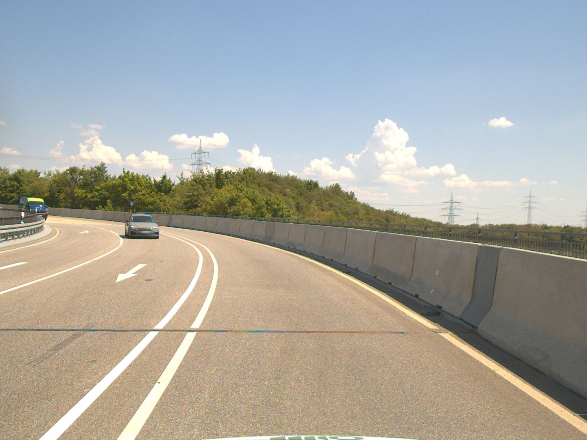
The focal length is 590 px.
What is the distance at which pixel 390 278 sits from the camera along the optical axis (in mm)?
13953

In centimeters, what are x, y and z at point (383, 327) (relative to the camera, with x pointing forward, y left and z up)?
(872, -132, -151)

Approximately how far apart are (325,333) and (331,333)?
0.58 ft

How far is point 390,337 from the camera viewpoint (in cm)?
795

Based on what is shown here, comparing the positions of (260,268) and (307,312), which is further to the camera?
(260,268)

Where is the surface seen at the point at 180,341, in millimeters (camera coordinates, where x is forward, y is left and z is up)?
(7297, 1395, -1432)

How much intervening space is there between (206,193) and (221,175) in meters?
3.36

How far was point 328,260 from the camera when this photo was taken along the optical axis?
70.0 feet

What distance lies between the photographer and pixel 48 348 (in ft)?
22.8

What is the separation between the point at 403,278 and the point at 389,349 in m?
6.11

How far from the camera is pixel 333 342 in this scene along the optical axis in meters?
7.57

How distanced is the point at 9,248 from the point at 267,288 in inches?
630

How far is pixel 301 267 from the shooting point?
62.0ft

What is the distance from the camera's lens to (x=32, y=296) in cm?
1113

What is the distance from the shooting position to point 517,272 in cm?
776

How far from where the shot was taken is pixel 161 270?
16.8 m

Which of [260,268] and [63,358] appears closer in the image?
[63,358]

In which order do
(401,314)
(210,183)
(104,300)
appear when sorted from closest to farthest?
(401,314), (104,300), (210,183)

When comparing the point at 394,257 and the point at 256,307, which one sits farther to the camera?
the point at 394,257

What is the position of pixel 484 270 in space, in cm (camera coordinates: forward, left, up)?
(893, -287, -73)

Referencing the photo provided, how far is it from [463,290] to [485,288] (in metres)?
0.86

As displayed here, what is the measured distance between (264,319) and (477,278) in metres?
3.34

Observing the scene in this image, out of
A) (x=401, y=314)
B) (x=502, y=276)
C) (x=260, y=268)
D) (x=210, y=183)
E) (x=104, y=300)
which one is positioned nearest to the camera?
(x=502, y=276)
